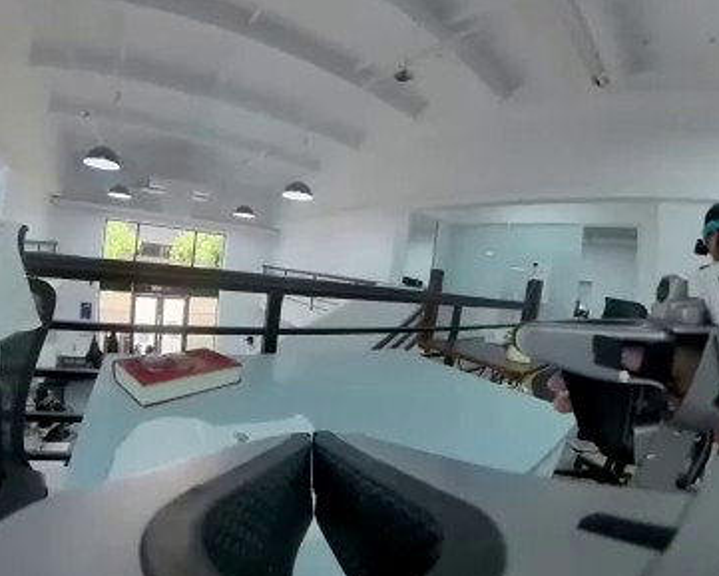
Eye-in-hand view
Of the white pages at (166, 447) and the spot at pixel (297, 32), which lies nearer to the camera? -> The white pages at (166, 447)
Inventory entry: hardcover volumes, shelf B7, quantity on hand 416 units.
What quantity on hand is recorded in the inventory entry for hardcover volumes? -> The recorded quantity on hand is 416 units.
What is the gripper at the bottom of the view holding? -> Nothing; the gripper is empty.
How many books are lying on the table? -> There is one book on the table.
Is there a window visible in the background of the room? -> Yes, there is.
